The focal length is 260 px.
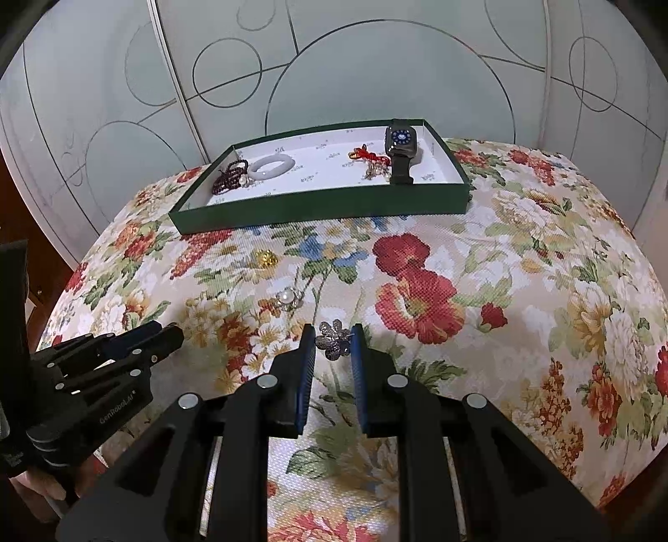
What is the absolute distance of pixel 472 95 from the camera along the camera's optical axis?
0.326 m

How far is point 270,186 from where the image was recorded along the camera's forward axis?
31.6 centimetres

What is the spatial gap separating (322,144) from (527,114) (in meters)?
0.408

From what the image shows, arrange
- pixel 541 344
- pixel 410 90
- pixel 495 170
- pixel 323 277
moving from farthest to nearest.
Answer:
pixel 410 90
pixel 495 170
pixel 323 277
pixel 541 344

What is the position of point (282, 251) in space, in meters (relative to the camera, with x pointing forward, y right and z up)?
(0.229, -0.047, 0.016)

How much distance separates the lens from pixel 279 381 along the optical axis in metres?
0.075

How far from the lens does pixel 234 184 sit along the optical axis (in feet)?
1.088

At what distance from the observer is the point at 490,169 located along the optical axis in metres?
0.282

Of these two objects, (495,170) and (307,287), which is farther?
(495,170)

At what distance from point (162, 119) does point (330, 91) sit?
0.378 meters

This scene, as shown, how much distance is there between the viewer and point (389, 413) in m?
0.065

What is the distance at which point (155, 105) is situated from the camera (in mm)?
374

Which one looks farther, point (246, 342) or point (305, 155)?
point (305, 155)

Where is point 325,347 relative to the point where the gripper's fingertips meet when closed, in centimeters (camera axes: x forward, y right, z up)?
(0.1, -0.5, -0.4)

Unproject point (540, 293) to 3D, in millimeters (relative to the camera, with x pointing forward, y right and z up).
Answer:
(153, 162, -19)

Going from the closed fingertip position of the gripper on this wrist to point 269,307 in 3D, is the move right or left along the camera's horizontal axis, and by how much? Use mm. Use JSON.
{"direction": "left", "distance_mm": 49}

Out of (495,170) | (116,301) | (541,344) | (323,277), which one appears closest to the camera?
(541,344)

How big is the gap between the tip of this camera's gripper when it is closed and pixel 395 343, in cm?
4.7

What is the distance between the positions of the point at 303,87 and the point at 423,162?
0.254 meters

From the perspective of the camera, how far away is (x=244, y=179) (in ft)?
1.067

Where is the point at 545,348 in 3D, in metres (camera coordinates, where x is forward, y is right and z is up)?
(0.125, 0.145, -0.055)

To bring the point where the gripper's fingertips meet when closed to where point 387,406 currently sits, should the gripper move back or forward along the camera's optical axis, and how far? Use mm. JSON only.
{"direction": "back", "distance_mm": 62}

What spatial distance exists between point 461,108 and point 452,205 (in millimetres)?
287

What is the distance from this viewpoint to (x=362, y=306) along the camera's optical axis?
17.7cm

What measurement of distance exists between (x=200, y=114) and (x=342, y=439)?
22.52 inches

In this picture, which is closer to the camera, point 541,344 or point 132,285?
point 541,344

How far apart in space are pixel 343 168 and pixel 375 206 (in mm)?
116
